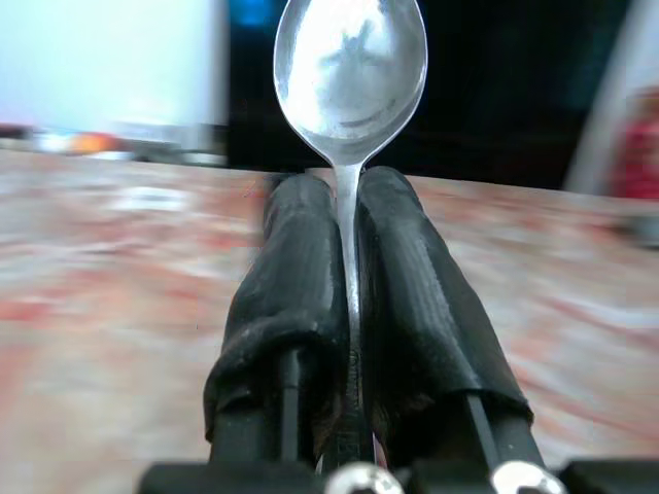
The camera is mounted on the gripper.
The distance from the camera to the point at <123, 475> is 216 millimeters.
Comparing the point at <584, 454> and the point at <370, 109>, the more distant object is the point at <584, 454>.
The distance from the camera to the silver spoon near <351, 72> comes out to 108 millimeters.
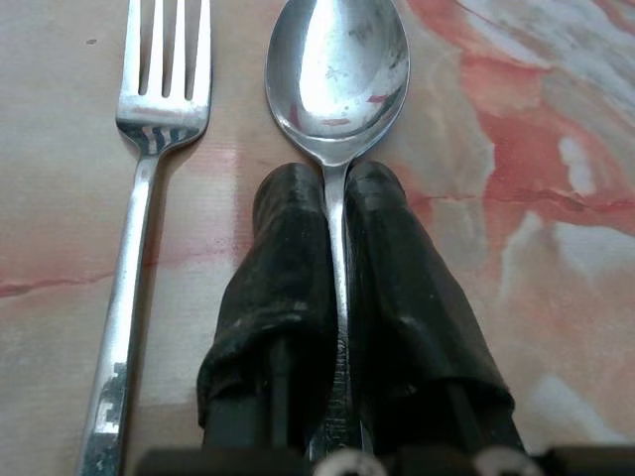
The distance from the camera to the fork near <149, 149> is 99 millimeters.
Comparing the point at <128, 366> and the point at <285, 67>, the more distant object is the point at <285, 67>.
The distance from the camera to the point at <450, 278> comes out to 68 millimeters.
